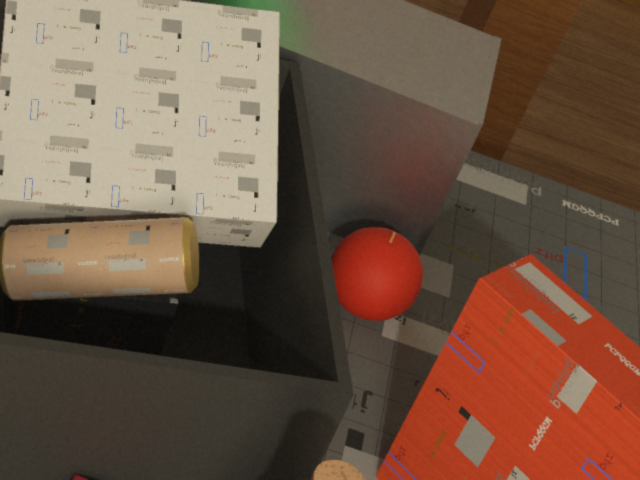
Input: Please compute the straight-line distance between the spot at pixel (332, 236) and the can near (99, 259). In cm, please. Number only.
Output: 37.7
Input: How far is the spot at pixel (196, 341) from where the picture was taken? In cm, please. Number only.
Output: 113.0
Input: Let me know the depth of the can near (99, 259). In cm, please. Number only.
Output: 95.6
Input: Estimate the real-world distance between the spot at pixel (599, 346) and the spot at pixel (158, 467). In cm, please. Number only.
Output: 30.6
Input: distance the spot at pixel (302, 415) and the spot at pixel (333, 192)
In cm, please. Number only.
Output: 40.3
